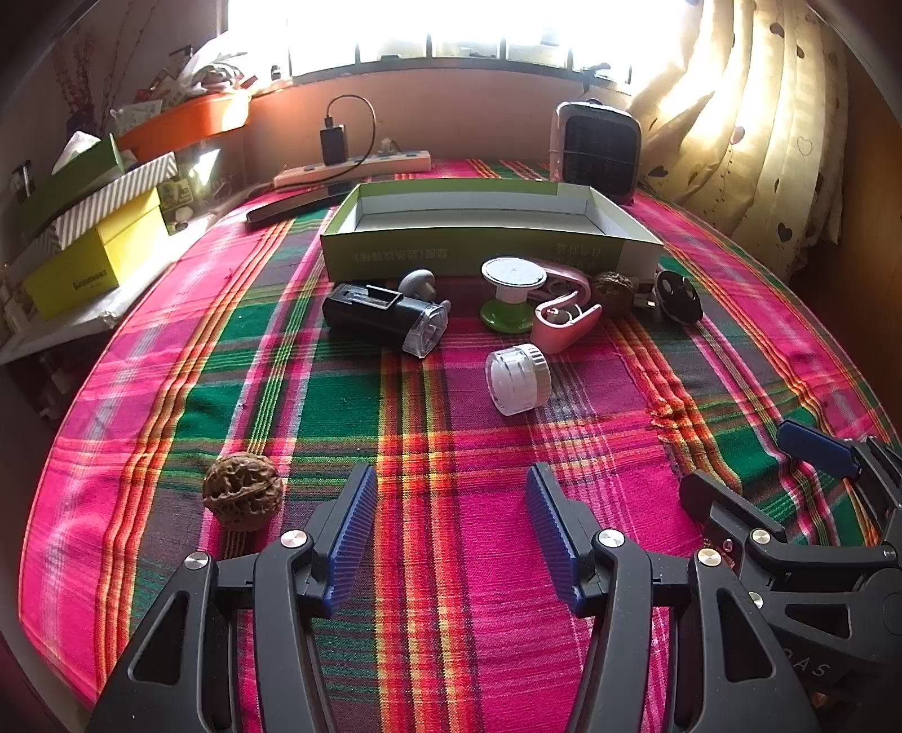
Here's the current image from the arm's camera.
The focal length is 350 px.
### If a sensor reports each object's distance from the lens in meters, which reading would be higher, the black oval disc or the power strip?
The power strip.

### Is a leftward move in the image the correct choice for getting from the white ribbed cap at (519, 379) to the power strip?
Yes.

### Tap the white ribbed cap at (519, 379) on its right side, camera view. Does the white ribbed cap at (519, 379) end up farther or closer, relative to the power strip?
Closer.

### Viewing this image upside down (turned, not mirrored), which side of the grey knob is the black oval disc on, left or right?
Left.

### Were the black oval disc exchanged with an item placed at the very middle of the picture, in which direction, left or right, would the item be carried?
Right.

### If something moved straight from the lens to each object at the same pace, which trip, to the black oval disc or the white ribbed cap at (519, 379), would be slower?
The black oval disc.

